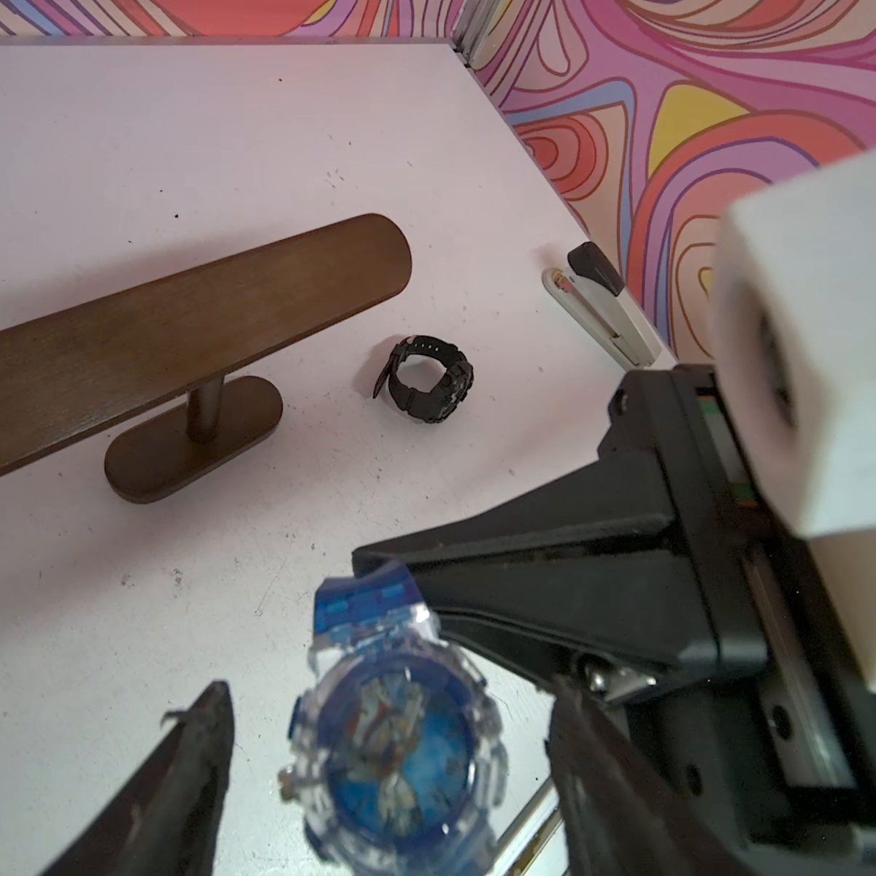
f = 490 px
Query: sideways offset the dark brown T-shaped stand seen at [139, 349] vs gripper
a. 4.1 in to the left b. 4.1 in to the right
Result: a.
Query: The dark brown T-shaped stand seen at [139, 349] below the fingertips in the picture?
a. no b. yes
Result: a.
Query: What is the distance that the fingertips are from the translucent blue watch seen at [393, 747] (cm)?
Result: 0.6 cm
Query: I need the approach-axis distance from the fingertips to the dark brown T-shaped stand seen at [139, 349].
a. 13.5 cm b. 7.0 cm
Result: a.
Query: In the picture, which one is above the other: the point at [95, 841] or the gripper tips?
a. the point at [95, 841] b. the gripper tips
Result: b.
